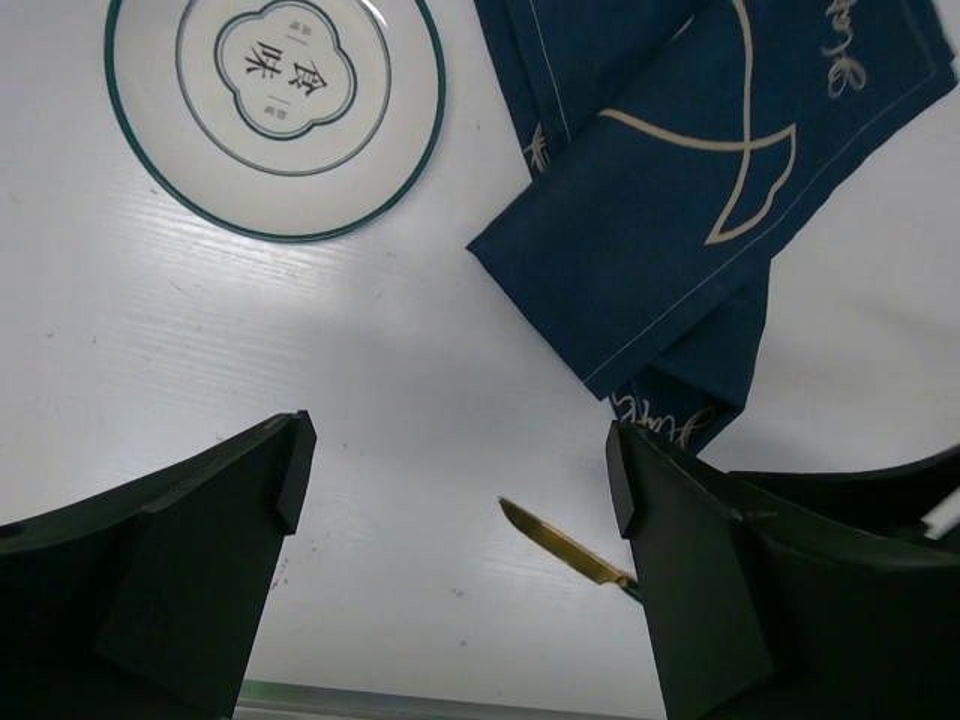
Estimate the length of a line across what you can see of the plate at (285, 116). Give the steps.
Physical size ≈ 17.7 cm
Edges: (119, 120), (441, 120)
Size in pixels = 441 - 119 = 322 px
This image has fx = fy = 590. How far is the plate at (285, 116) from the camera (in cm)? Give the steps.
Depth = focal length * physical size / size in pixels = 590 * 17.7 / 322 = 32.4 cm
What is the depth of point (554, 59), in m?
0.362
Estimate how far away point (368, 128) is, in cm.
34.6
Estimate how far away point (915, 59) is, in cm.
41.1
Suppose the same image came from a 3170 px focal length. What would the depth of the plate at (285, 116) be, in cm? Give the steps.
Depth = focal length * physical size / size in pixels = 3170 * 17.7 / 322 = 174.3 cm
